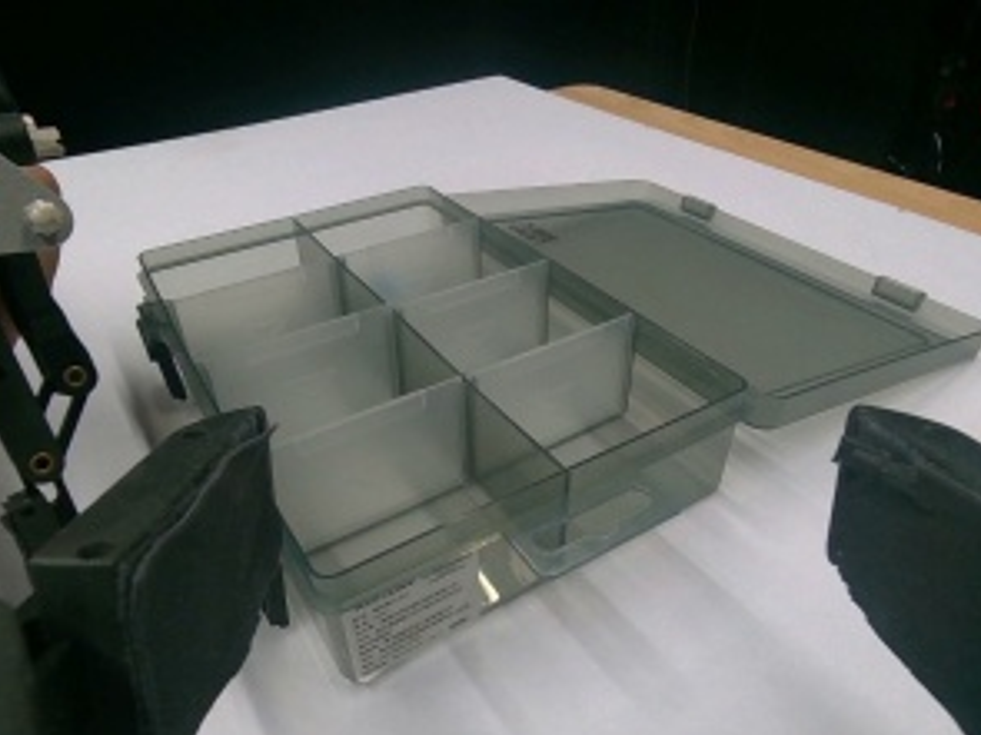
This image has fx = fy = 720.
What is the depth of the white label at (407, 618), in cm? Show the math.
Actual span ≈ 3.4 cm
Opposite edges: (350, 647), (478, 583)
Apparent span = √((478 − 350)² + (647 − 583)²) = 143 px
Distance = focal length × actual span ÷ apparent span = 720 × 3.4 ÷ 143 = 17.1 cm
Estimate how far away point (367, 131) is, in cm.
53.8
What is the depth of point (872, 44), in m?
1.47
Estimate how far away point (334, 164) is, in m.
0.48
